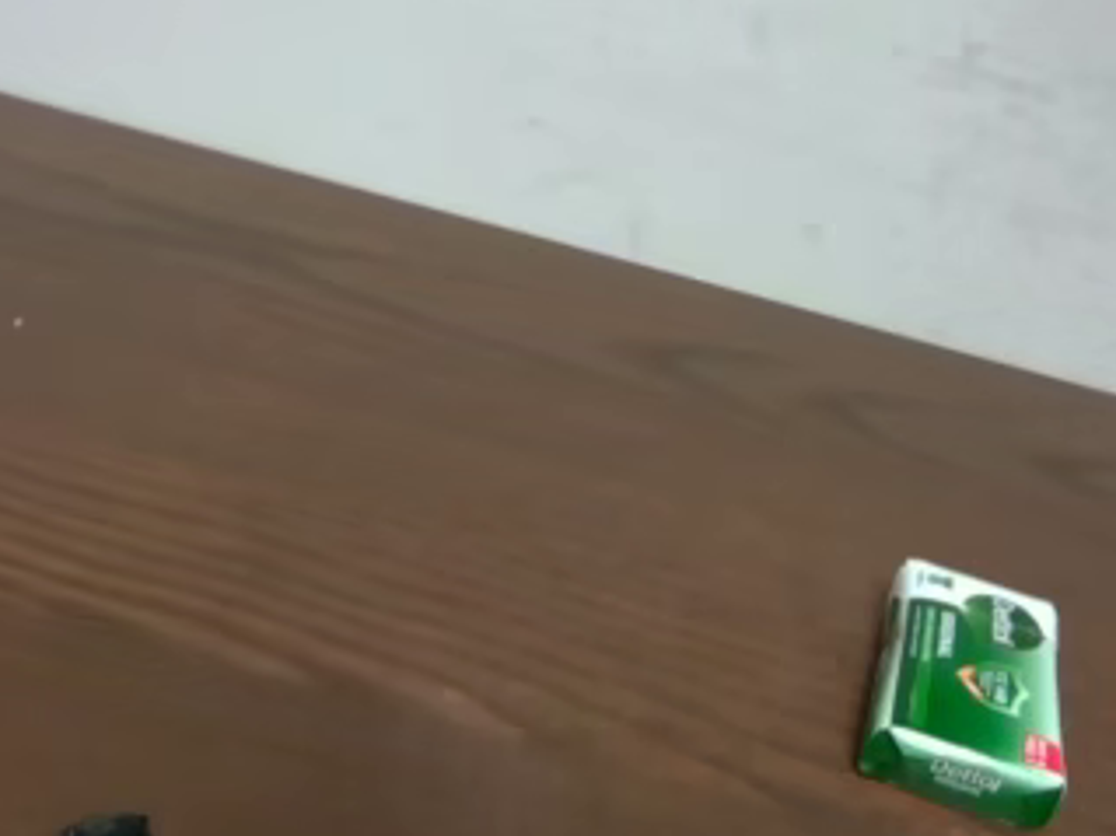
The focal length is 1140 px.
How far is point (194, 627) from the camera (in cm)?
32.8
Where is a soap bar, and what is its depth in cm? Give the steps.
Position in the image: (960, 729)
Edges: (880, 673), (1057, 713)
Size in pixels = sqrt((1057 - 880)**2 + (713 - 673)**2) = 181 px
Physical size ~ 5.5 cm
Distance from the camera = focal length * physical size / size in pixels = 1140 * 5.5 / 181 = 34.6 cm
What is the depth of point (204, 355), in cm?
44.9
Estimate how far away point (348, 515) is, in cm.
38.7
